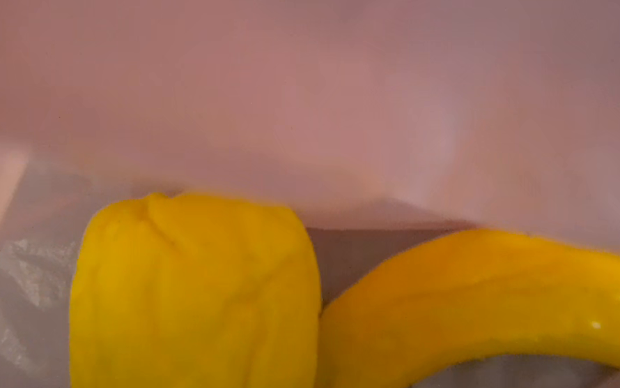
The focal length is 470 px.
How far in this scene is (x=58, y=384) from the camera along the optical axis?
14.9cm

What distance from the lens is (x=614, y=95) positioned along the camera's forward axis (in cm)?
16.6

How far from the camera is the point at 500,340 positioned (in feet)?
0.463

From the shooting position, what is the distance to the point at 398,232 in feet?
0.519

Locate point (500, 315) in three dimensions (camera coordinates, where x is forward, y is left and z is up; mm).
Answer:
(142, -46, -28)

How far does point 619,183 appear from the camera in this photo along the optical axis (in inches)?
6.22

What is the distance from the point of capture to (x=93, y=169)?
0.569 ft

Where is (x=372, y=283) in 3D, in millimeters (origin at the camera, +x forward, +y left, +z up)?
(149, -16, -24)

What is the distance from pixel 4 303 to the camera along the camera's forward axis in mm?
157

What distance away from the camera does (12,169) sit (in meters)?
0.175

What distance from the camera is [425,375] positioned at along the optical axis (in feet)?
0.469
